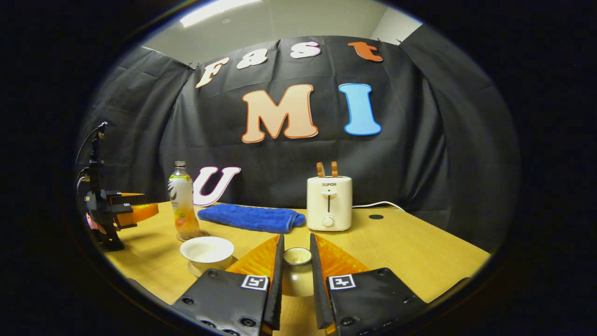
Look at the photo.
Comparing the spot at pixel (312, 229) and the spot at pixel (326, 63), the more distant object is the spot at pixel (326, 63).
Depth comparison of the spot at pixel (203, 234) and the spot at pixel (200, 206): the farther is the spot at pixel (200, 206).
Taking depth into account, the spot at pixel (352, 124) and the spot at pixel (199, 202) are 33 in apart.
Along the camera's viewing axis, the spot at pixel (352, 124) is 24 in out.
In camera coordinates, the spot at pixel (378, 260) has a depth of 8 in.
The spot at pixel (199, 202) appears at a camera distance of 24 in.
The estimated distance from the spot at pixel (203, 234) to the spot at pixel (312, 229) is 13 in.
